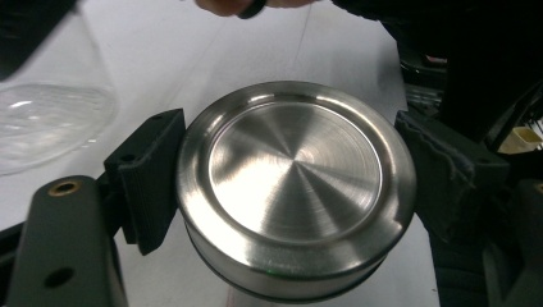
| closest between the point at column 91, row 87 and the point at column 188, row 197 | The point at column 188, row 197. |
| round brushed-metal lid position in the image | column 291, row 186 |
